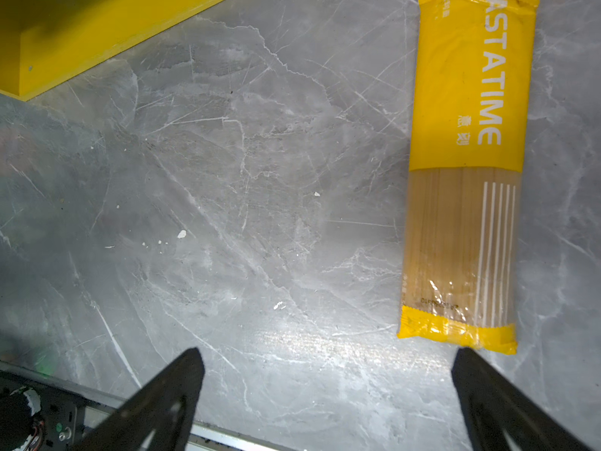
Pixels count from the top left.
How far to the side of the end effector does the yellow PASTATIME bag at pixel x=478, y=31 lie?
right 0.121 metres
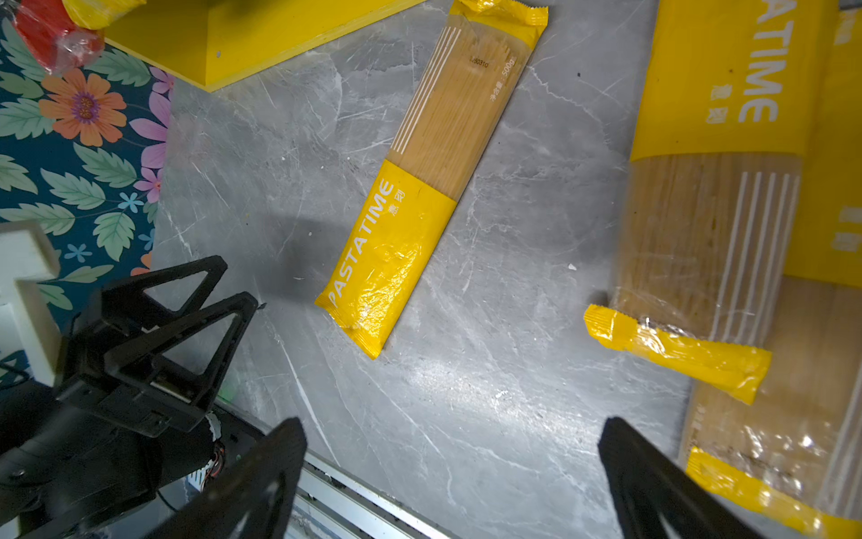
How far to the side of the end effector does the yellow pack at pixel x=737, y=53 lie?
right 0.166 metres
